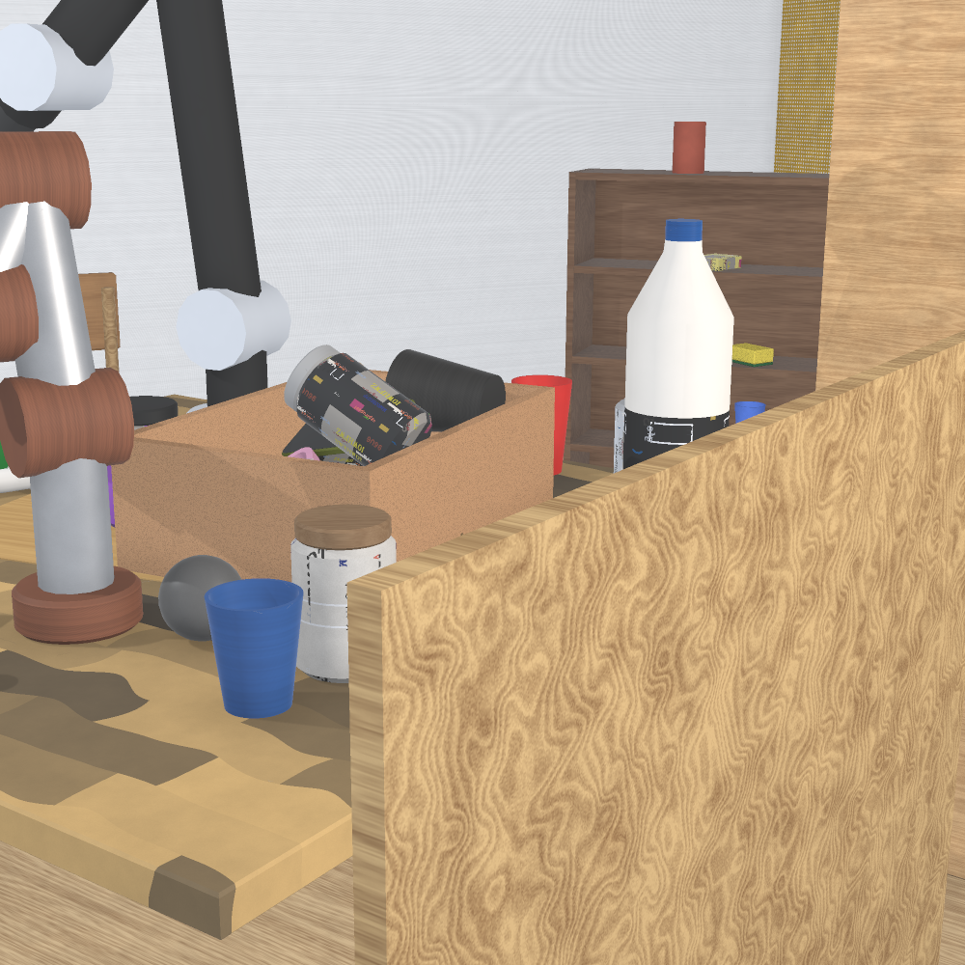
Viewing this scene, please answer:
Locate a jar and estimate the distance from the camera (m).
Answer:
(354, 406), 1.279 m

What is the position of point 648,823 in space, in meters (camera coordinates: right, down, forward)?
(0.105, 0.214, 0.922)

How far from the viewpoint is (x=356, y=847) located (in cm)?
69.9

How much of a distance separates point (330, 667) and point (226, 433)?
16.78 inches

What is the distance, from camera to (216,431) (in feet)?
4.589

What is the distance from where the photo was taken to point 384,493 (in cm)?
119.4

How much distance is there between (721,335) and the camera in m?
1.193

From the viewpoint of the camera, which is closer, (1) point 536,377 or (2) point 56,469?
(2) point 56,469

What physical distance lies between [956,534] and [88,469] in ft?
2.610

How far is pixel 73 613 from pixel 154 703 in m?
0.141

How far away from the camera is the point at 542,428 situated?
4.864 ft

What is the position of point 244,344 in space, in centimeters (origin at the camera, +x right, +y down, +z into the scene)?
(-27.7, -16.1, 170.9)

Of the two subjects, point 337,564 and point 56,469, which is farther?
point 56,469

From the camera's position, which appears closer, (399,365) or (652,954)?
(652,954)

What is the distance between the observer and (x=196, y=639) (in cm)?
112.5

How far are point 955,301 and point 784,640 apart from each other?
1.296 meters

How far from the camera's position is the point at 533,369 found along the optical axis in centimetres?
542.7

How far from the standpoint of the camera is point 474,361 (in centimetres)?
531.5
